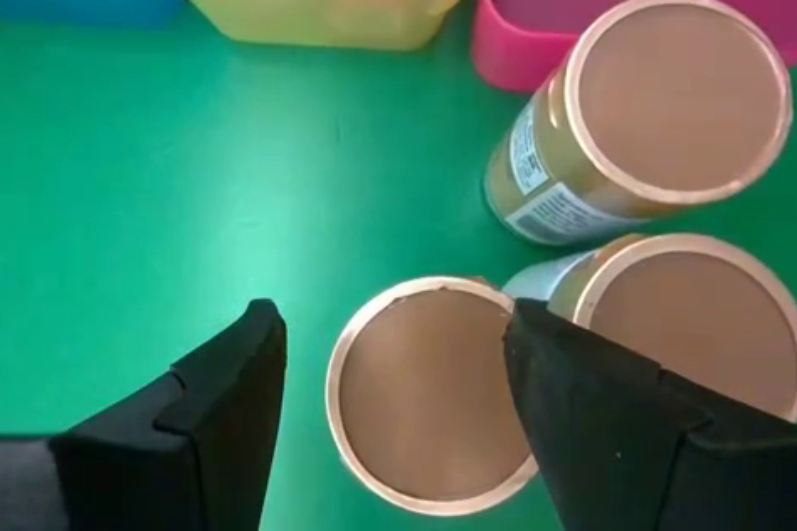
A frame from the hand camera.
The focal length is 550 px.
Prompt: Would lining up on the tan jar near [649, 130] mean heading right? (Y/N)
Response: Y

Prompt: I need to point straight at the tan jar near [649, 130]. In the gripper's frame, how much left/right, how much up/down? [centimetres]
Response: It's 7.4 cm right and 3.2 cm up.

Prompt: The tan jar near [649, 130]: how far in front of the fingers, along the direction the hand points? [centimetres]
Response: Around 5.3 cm forward.

